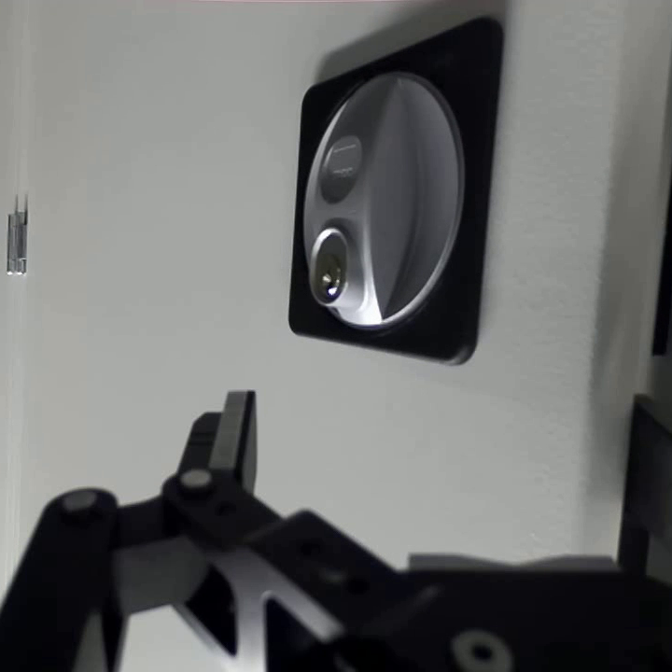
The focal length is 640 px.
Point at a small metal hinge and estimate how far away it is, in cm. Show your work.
Location: (18, 217)
Endpoints: (16, 274), (17, 204)
Apparent size = √((17 − 16)² + (274 − 204)²) = 70 px
Actual size ≈ 7.4 cm
Depth = focal length × actual size ÷ apparent size = 640 × 7.4 ÷ 70 = 67.7 cm
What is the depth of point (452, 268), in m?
0.191
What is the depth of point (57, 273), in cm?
56.6
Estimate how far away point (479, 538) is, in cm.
18.5
